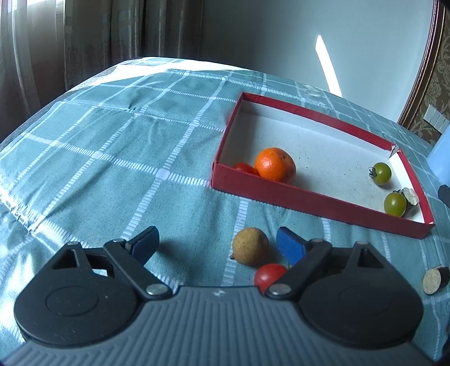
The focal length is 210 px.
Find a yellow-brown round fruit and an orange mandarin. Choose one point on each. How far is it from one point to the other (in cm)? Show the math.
Yellow-brown round fruit: pixel (249, 246), depth ≈ 14.4 cm
Orange mandarin: pixel (275, 163), depth ≈ 19.3 cm
Offset across the image ≈ 7.0 cm
Depth offset = 19.3 - 14.4 = 4.9 cm
Straight-line distance = √(offset across the image² + depth offset²) = √(7.0² + 4.9²) = 8.5 cm
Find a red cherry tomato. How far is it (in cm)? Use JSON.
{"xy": [245, 168], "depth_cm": 19.8}
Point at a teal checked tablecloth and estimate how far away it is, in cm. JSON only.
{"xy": [112, 134], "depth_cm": 25.0}
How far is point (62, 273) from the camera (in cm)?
5.6
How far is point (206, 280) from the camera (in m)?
0.14
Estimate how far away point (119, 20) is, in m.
0.56
